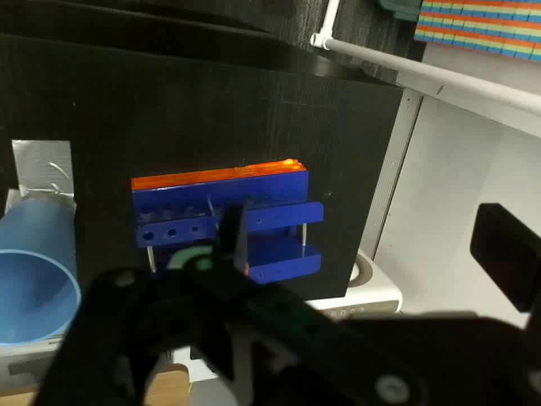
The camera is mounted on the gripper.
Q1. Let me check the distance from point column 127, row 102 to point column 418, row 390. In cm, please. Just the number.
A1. 40.4

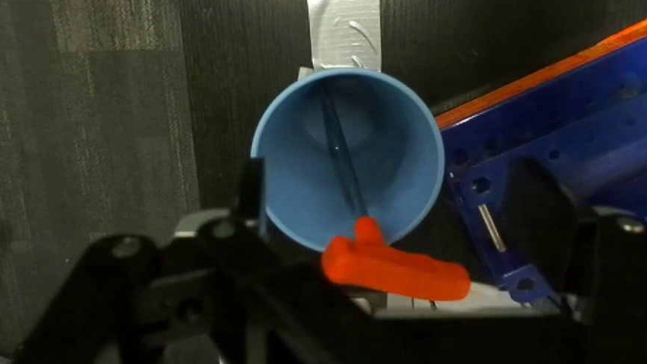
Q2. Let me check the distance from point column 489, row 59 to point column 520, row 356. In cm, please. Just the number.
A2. 30.8

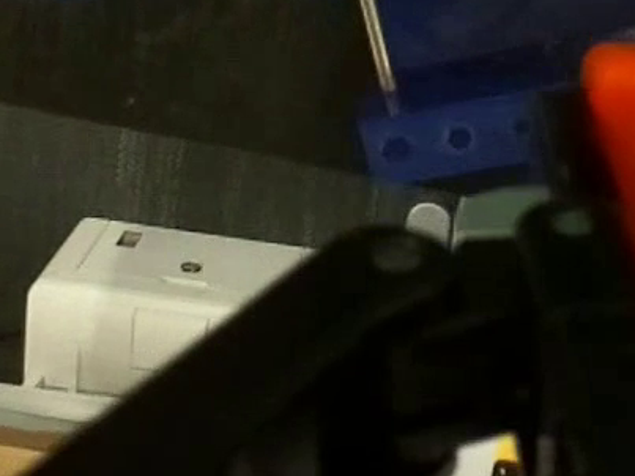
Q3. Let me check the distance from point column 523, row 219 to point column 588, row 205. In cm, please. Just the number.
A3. 0.8

